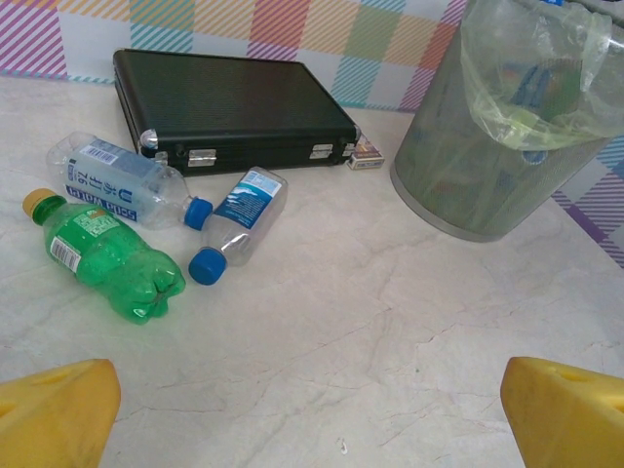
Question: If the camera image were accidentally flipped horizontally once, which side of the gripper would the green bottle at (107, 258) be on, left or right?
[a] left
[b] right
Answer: [b] right

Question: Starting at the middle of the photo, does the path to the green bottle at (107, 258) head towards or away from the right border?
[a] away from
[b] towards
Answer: [a] away from

